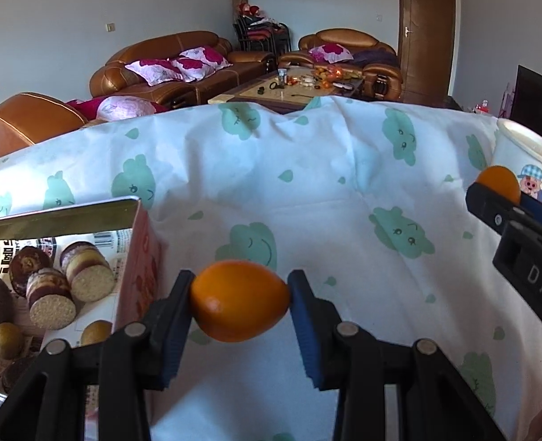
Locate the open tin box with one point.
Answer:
(135,212)

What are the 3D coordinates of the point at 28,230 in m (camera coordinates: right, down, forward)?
(-0.212, 0.012, 0.171)

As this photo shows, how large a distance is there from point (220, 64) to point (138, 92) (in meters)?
1.22

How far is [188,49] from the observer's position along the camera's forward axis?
2.48m

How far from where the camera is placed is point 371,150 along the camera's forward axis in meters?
0.25

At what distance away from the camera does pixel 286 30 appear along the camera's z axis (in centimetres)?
338.5

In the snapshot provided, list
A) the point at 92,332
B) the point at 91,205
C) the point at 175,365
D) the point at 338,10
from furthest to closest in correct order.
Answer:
the point at 338,10 → the point at 91,205 → the point at 92,332 → the point at 175,365

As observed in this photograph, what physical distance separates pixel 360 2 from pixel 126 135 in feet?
14.11

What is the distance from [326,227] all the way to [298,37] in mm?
4351

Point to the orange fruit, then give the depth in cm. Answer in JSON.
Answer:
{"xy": [239, 300], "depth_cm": 9.6}

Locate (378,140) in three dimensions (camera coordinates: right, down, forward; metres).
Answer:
(0.111, -0.080, 0.256)

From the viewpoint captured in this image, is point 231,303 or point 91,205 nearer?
point 231,303

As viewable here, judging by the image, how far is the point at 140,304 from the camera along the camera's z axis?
135mm

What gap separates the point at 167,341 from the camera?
72 millimetres

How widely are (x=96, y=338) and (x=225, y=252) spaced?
0.11 m

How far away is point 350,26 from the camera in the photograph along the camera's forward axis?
3.16m

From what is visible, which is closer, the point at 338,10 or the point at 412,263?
the point at 412,263

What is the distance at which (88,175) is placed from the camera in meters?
0.22

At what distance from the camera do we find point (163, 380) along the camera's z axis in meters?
0.06
